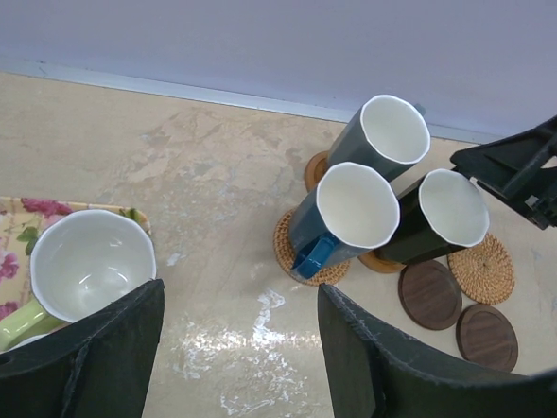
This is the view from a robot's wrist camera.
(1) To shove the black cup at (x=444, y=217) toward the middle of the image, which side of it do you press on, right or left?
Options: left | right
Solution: right
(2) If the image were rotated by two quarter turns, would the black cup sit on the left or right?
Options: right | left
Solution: left
